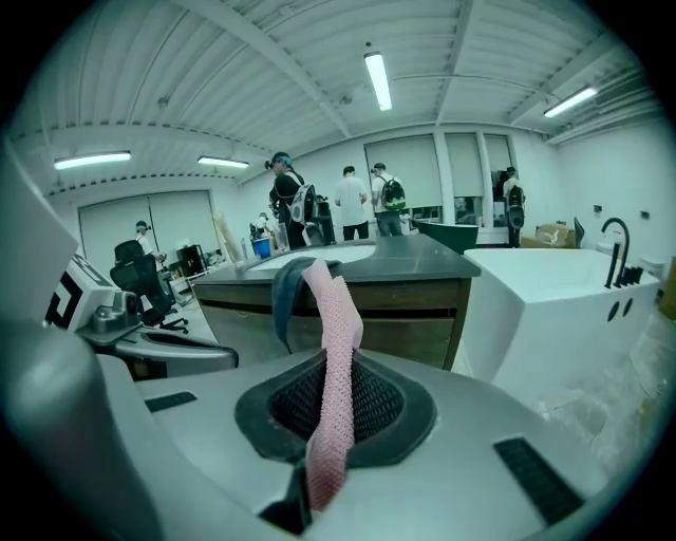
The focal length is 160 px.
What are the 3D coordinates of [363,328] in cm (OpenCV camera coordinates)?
(4.7, 10.9, 29.3)

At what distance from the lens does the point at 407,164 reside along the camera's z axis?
301.1cm

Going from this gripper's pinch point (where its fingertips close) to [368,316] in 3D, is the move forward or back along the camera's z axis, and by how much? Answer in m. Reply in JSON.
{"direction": "forward", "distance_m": 0.183}

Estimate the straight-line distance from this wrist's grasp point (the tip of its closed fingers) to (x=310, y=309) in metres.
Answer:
0.222

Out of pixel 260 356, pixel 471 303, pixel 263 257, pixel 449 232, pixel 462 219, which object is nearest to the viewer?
pixel 260 356

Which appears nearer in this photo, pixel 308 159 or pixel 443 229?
pixel 443 229

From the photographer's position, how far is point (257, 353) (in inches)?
17.66

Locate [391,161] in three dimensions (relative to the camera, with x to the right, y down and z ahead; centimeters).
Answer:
(117.5, -246.5, 309.1)

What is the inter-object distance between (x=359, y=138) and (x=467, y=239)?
313.4 centimetres

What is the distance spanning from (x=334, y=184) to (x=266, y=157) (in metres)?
1.799

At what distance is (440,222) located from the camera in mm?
3200

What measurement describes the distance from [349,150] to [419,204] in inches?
80.71

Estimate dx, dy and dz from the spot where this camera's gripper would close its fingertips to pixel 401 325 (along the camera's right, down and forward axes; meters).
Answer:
(0.120, 0.046, 0.162)

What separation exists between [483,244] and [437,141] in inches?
96.52

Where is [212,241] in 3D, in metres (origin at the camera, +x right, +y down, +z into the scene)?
(-3.648, -0.855, 3.902)

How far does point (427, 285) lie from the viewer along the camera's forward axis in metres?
0.231

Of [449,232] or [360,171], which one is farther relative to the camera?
[360,171]

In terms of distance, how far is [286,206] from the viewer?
156.1cm

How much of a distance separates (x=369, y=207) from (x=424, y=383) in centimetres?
386.1

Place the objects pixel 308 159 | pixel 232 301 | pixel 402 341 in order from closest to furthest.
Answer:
pixel 402 341 → pixel 232 301 → pixel 308 159

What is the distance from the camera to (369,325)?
28.8 cm

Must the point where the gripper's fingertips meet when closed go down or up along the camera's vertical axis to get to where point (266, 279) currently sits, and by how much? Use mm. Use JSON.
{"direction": "up", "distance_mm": 35}

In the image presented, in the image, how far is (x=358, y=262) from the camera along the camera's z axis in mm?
342

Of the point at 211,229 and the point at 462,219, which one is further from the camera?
the point at 211,229

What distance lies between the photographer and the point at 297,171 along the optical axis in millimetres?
3691

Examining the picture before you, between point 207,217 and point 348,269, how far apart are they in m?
5.285

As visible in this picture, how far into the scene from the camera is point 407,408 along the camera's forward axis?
0.043 metres
